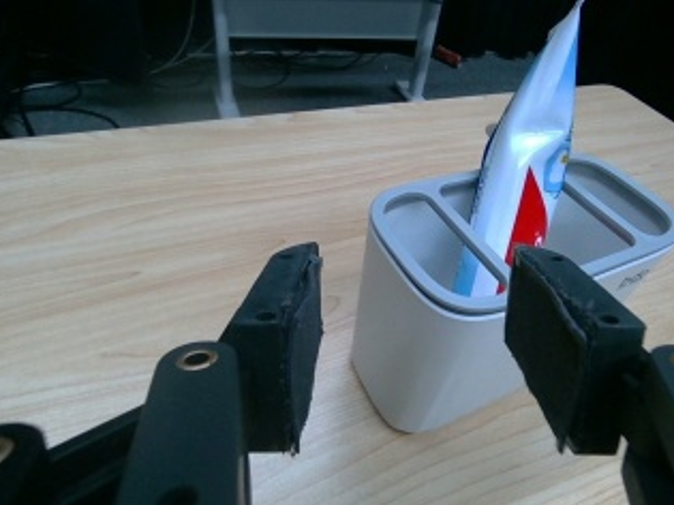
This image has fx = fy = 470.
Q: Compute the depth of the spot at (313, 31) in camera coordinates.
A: About 1.603 meters
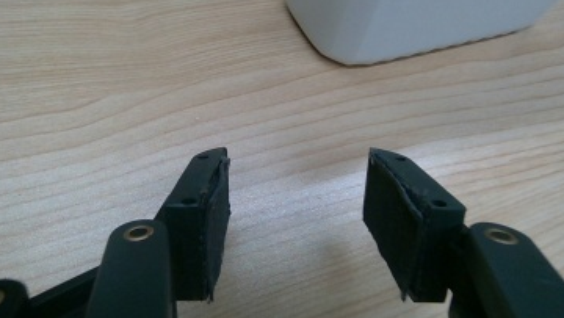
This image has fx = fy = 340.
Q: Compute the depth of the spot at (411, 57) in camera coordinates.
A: About 0.175 meters
